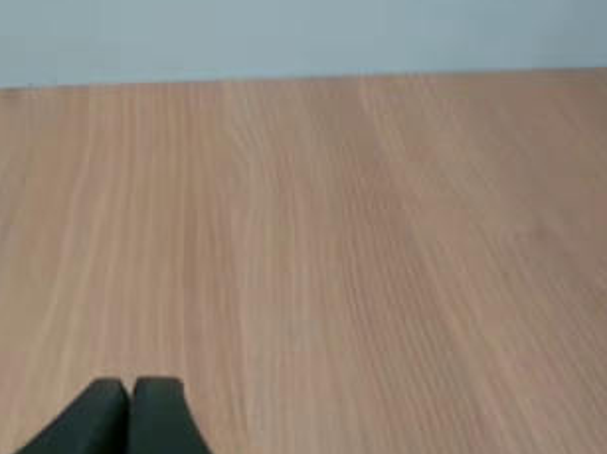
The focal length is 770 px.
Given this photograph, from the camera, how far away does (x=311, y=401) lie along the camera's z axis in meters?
0.28

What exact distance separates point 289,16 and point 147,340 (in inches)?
9.61

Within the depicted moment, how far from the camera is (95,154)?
15.94 inches

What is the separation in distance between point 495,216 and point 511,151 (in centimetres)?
6.2

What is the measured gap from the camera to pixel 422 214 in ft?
1.23

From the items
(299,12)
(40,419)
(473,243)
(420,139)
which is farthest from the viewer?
(299,12)

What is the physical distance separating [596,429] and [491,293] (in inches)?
2.82

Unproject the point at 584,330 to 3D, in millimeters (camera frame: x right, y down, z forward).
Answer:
(110, 41, 317)

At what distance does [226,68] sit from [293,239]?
169 millimetres

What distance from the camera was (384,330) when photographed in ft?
1.02

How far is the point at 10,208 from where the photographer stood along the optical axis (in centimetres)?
36.2

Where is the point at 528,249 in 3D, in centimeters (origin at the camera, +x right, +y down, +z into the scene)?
(10.0, 1.0, 35.5)

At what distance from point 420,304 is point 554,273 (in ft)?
0.21

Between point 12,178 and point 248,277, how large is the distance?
14.4cm

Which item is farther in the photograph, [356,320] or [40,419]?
[356,320]

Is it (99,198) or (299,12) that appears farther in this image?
(299,12)

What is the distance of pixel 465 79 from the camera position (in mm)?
490

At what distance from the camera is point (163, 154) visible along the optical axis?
407 mm

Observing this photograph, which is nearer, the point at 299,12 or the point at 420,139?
the point at 420,139

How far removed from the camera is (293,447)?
0.26 meters

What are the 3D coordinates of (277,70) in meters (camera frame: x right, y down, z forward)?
(-0.017, -0.099, 0.483)

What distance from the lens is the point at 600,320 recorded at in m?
0.32

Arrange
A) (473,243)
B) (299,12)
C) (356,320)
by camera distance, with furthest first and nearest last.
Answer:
(299,12) > (473,243) > (356,320)
